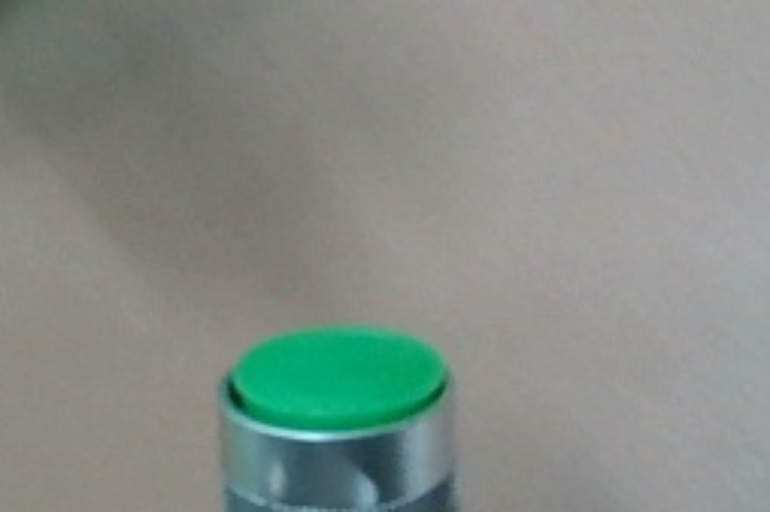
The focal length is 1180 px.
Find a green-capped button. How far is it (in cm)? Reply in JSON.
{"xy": [316, 380], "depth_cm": 13.2}
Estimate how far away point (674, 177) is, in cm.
24.7
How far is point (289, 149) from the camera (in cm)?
25.2
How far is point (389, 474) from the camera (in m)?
0.12
